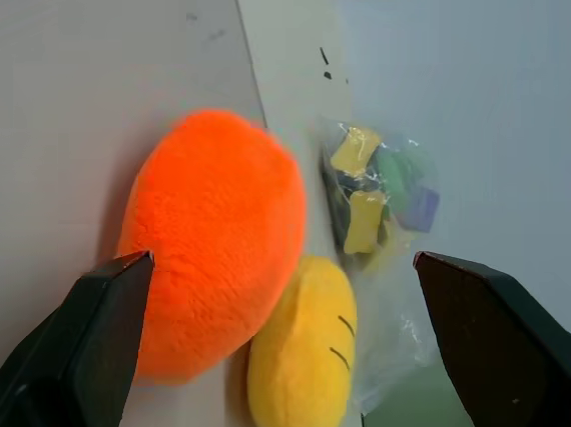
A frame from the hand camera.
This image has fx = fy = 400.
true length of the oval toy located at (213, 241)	94 mm
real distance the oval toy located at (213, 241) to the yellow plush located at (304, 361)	89 mm
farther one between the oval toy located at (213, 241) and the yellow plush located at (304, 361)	the yellow plush
